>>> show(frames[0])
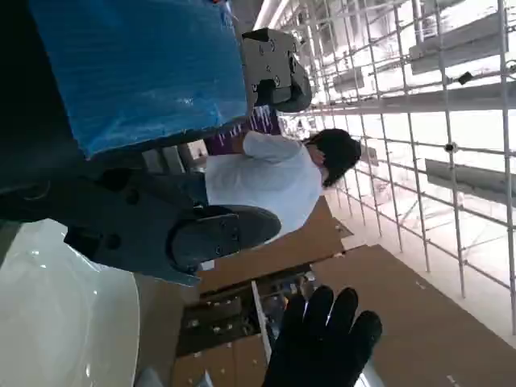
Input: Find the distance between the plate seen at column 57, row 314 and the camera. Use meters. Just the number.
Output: 0.35
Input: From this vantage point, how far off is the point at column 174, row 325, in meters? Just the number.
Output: 3.03
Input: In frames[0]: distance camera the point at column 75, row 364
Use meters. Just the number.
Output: 0.36
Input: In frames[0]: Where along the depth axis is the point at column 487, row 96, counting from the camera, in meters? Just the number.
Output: 2.26
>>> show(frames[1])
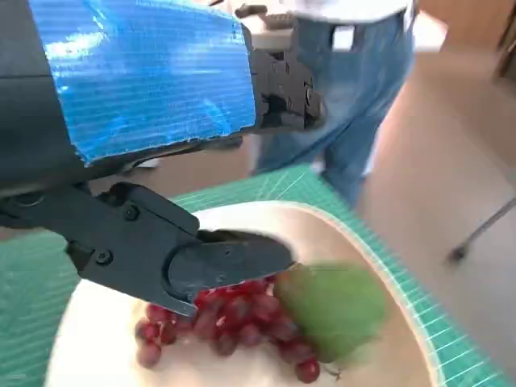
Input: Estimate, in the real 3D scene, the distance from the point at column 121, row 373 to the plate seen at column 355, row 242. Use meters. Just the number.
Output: 0.21
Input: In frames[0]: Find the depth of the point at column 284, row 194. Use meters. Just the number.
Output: 1.13
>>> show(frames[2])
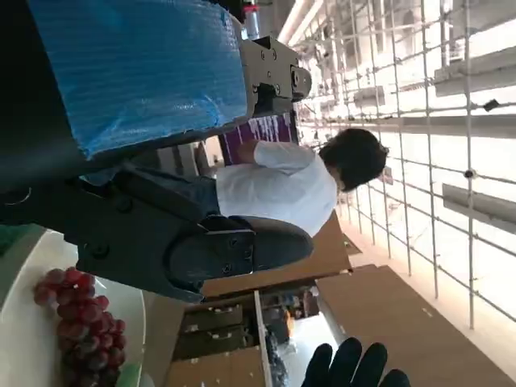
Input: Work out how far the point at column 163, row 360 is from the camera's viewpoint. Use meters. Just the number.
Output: 2.61
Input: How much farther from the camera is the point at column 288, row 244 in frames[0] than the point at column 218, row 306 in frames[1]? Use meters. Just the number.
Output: 4.00
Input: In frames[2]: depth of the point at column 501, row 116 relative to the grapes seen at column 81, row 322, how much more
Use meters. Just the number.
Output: 1.99
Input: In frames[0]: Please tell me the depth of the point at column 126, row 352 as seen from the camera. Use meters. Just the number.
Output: 0.40
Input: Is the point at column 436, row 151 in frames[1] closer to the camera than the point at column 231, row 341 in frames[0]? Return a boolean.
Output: true
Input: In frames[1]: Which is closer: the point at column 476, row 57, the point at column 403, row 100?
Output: point at column 403, row 100
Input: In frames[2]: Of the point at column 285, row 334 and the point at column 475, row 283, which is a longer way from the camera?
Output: point at column 285, row 334
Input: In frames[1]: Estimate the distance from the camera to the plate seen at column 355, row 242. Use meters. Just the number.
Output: 0.27
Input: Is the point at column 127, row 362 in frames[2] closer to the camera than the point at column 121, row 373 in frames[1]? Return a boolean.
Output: false
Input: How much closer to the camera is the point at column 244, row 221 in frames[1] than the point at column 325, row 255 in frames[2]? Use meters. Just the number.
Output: 3.86
